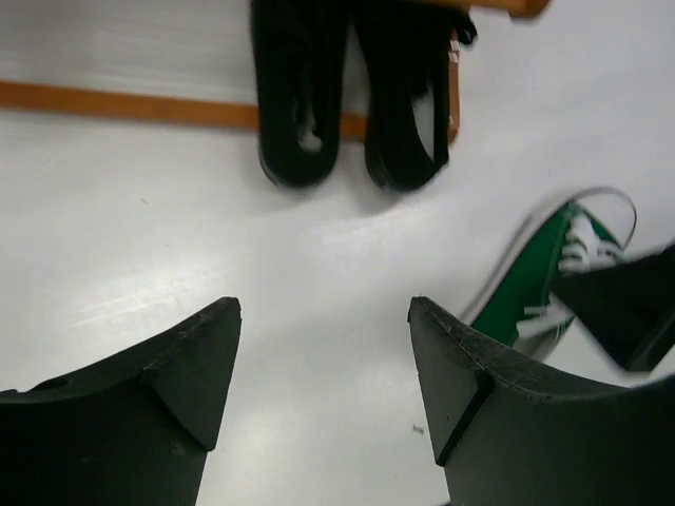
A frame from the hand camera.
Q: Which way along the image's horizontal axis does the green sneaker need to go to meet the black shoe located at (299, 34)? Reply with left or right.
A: left
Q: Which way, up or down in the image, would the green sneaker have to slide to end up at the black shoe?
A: up
